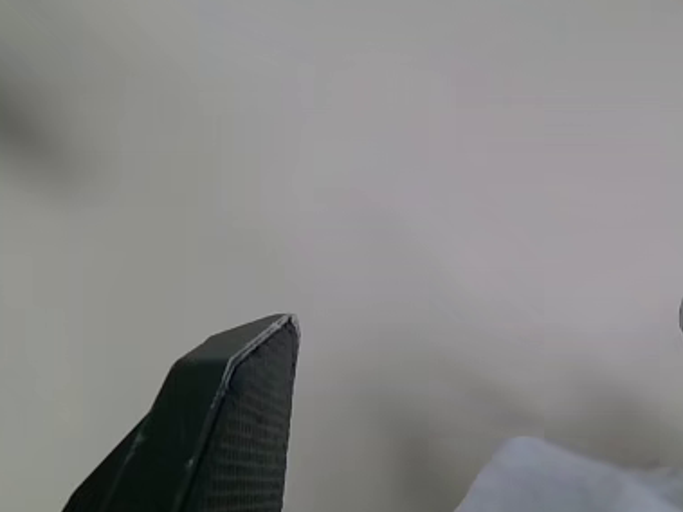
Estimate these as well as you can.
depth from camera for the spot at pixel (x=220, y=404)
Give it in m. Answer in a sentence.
In this image, the depth of the spot at pixel (x=220, y=404) is roughly 0.072 metres.
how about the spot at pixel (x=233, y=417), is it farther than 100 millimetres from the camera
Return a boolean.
False
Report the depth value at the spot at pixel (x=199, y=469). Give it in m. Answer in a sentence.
Along the camera's viewing axis, the spot at pixel (x=199, y=469) is 0.065 metres out.
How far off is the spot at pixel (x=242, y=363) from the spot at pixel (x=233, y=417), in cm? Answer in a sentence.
The spot at pixel (x=233, y=417) and the spot at pixel (x=242, y=363) are 0.8 centimetres apart.
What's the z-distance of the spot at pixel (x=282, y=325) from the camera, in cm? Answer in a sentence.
Relative to the camera, the spot at pixel (x=282, y=325) sits at a depth of 9.7 centimetres.
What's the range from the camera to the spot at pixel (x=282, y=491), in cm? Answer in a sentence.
In camera coordinates, the spot at pixel (x=282, y=491) has a depth of 9.0 centimetres.
